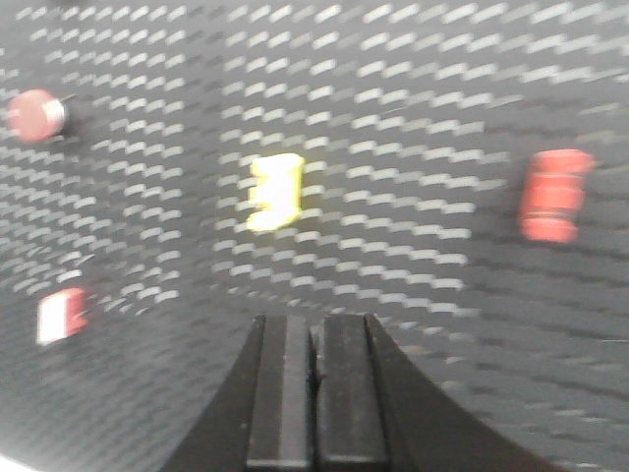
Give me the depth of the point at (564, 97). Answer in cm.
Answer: 27.0 cm
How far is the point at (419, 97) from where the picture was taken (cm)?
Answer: 29.5 cm
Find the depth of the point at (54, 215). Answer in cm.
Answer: 41.0 cm
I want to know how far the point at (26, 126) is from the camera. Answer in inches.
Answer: 14.6 in
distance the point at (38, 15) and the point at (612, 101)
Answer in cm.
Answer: 41.5 cm
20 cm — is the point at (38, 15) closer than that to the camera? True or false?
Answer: False
